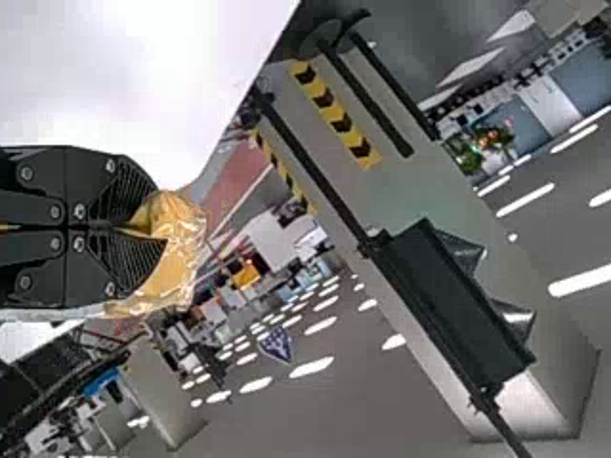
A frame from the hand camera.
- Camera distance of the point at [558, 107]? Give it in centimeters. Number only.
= 1329.1
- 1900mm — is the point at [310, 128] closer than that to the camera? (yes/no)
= No.
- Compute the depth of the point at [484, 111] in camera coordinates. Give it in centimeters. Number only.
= 969.3
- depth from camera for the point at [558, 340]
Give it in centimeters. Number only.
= 267.4
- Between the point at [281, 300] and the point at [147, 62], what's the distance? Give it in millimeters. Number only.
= 15643
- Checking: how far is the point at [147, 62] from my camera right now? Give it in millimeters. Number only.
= 445
